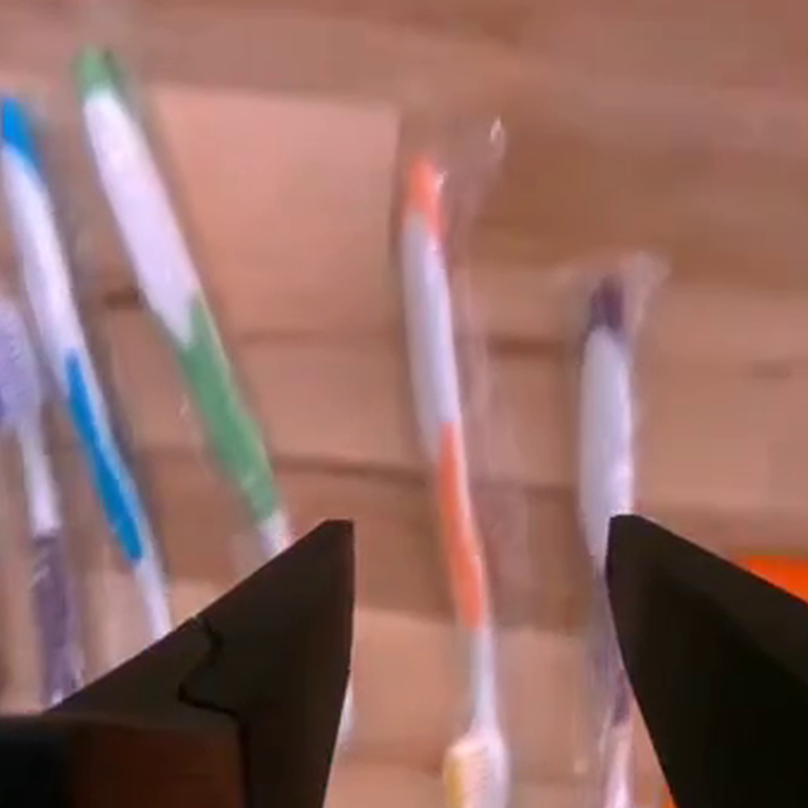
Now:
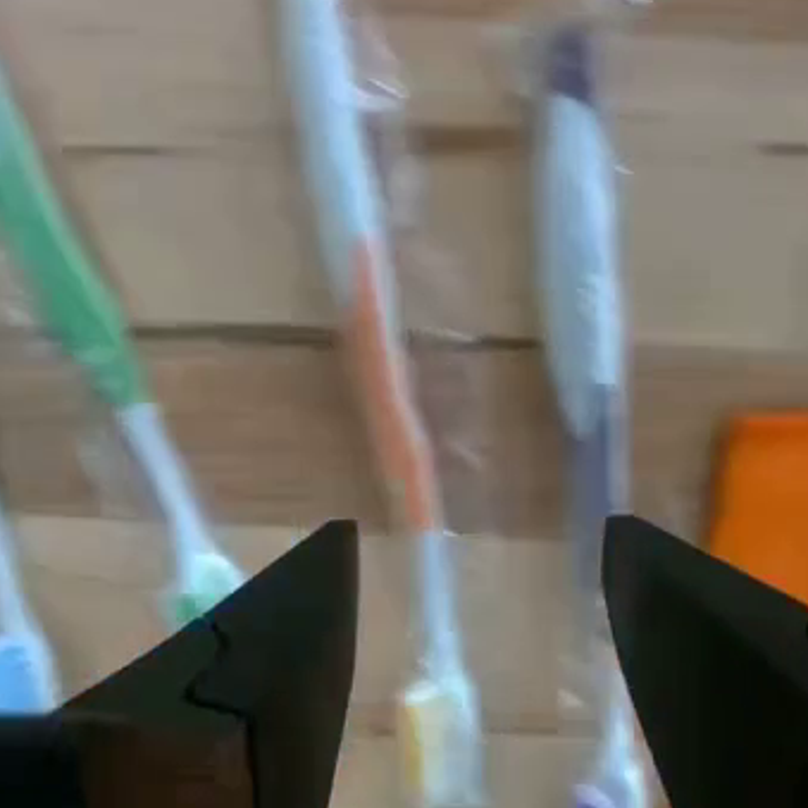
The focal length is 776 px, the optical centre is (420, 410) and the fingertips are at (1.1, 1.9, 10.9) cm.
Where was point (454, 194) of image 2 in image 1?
[519, 384]
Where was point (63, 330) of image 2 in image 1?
[228, 461]
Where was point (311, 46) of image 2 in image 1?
[422, 281]
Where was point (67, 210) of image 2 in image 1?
[238, 379]
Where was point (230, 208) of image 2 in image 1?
[354, 385]
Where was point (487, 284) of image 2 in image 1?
[538, 449]
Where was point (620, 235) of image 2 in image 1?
[639, 420]
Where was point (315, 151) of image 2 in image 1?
[420, 351]
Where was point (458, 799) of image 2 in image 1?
out of view
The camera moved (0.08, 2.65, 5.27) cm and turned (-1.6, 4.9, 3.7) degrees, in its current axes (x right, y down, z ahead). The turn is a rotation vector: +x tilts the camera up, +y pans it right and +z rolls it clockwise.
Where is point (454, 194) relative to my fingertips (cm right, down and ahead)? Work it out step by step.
Same point in image 1: (519, 384)
Lens distortion: small
Without the rotation = (519, 384) rotated by (1.6, -4.9, -3.7) degrees = (450, 358)
Disparity in y = 358 - 194 = 164 px
Pixels from centre = 358 - 410 = -52 px
Depth = (focal length * move down - pixels from centre * move ahead) / disparity = (776 * 2.65 - (-52) * 5.27) / 164 = (2056.4 - (-274.04)) / 164 = 2330.44 / 164 = 14.2 cm
Right of the camera = (x - centre x) * depth / focal length = (454 - 420) * 14.2 / 776 = 0.6 cm
Down from the camera = (y - centre y) * depth / focal length = (194 - 410) * 14.2 / 776 = -4.0 cm
From the fingertips = (right, down, depth) - fingertips = (0.6, -4.0, 14.2) - (1.1, 1.9, 10.9) = (-0.5, -5.9, 3.3) cm
Between the fingers? no
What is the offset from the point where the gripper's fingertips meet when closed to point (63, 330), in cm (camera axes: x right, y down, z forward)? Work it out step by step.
Same point in image 1: (228, 461)
Lens distortion: small
Without the rotation = (228, 461) rotated by (1.6, -4.9, -3.7) degrees = (159, 455)
Disparity in y = 455 - 330 = 125 px
Pixels from centre = 455 - 410 = 45 px
Depth = (focal length * move down - pixels from centre * move ahead) / disparity = (776 * 2.65 - 45 * 5.27) / 125 = (2056.4 - 237.15) / 125 = 1819.25 / 125 = 14.6 cm
Right of the camera = (x - centre x) * depth / focal length = (63 - 420) * 14.6 / 776 = -6.7 cm
Down from the camera = (y - centre y) * depth / focal length = (330 - 410) * 14.6 / 776 = -1.5 cm
From the fingertips = (right, down, depth) - fingertips = (-6.7, -1.5, 14.6) - (1.1, 1.9, 10.9) = (-7.8, -3.4, 3.7) cm
Between the fingers? no
